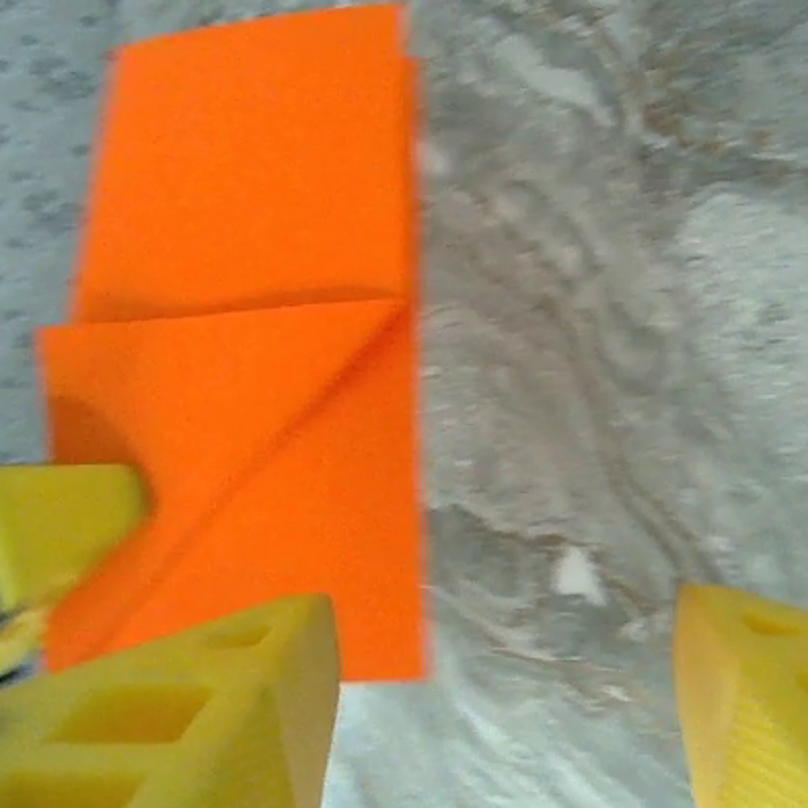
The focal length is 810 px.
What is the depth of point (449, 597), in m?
0.313
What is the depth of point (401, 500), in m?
0.202
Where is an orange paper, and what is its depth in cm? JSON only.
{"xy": [237, 356], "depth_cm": 20.8}
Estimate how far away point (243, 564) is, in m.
0.202
